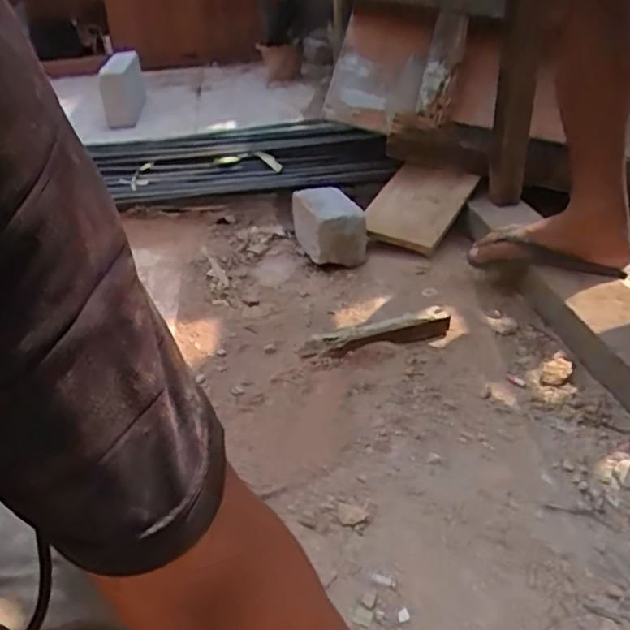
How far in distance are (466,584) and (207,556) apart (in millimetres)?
428

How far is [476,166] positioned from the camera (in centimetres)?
114.6

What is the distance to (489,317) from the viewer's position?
3.234 feet

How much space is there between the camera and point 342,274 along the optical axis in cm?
111.0

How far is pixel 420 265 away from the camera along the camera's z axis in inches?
44.29

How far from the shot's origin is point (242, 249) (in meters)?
1.184

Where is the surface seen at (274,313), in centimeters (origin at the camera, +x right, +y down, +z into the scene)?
(-6.8, -0.2, 103.3)

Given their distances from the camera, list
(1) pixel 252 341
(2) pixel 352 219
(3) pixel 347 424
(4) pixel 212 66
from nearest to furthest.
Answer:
(3) pixel 347 424 → (1) pixel 252 341 → (2) pixel 352 219 → (4) pixel 212 66

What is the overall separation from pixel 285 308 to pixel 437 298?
0.253 metres

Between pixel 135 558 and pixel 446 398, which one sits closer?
pixel 135 558

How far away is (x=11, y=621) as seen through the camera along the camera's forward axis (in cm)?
31.4

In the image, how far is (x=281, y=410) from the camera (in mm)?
842

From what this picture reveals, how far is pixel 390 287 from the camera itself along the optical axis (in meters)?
1.084

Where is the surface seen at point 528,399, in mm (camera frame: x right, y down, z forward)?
(282, 112, 825)

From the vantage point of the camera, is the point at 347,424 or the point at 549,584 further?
the point at 347,424

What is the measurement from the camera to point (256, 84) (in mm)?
2224

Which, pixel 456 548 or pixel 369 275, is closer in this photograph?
pixel 456 548

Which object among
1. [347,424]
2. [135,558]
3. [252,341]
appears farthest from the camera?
[252,341]

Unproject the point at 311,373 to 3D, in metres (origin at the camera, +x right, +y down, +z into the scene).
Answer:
(-0.005, 0.083, 0.880)

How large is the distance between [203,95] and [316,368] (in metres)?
1.717

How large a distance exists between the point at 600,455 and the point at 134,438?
670 millimetres

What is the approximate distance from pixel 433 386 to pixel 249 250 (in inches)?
19.47

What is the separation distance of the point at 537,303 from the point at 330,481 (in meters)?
0.491
